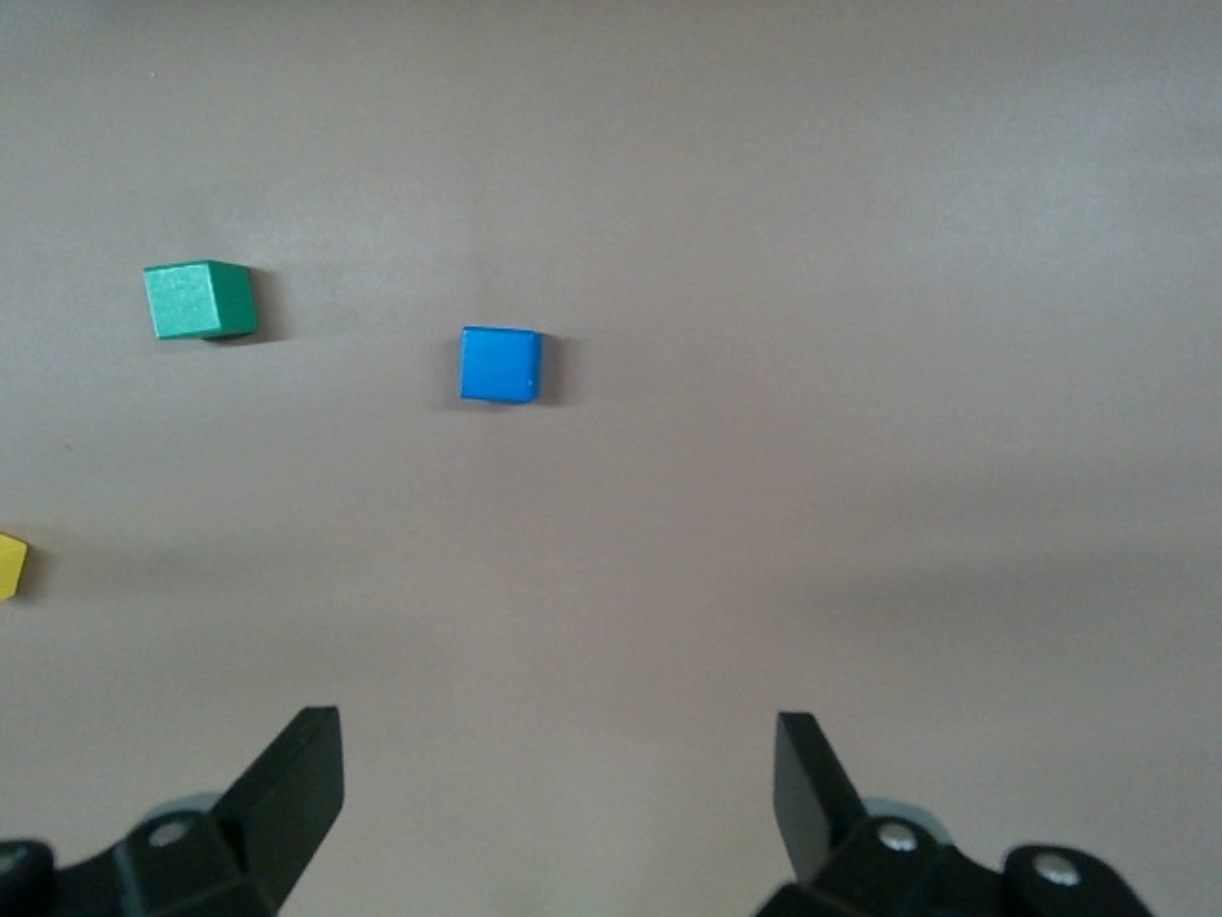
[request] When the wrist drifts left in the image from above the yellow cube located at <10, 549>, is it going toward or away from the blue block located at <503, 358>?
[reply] away from
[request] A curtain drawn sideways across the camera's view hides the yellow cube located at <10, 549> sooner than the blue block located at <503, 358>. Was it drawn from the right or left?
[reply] left
